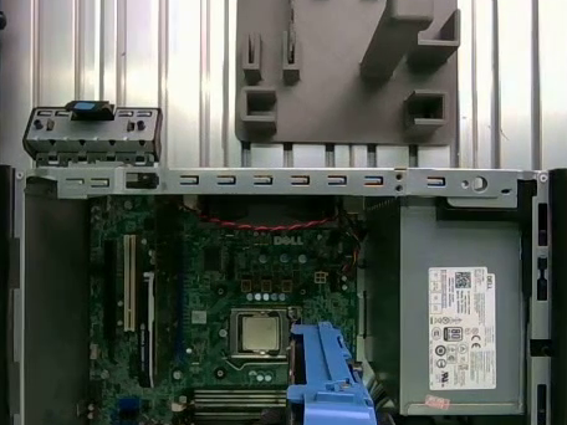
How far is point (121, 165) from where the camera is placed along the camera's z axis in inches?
13.67

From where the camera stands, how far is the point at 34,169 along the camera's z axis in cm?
30.2

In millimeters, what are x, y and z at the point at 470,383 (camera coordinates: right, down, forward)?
(118, 108, 300)

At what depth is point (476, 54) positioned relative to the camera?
47.3 centimetres

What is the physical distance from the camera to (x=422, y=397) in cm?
30.0

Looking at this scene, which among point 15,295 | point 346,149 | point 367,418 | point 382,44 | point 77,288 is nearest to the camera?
point 367,418

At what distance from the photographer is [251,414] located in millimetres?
435

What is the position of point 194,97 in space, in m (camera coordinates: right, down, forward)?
(-0.084, -0.108, 0.473)

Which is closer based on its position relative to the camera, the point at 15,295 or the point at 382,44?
the point at 15,295

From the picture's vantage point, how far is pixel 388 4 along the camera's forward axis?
336mm

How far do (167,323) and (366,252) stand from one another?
0.185m

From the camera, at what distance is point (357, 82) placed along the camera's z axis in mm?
463

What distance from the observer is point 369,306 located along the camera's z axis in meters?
0.438

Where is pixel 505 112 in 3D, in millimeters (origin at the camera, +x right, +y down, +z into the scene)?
(214, -96, 469)

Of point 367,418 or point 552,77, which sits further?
point 552,77

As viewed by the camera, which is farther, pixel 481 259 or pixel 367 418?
pixel 481 259

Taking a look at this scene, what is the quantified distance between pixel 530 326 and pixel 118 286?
335 millimetres

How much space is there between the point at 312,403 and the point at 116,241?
35.1 cm

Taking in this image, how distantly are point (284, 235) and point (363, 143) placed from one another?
0.376 feet

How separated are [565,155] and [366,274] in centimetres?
22.6

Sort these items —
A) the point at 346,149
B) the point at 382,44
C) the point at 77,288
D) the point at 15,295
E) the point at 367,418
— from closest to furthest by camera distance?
the point at 367,418
the point at 15,295
the point at 382,44
the point at 77,288
the point at 346,149

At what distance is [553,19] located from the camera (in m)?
0.474

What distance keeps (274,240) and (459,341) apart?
0.639ft
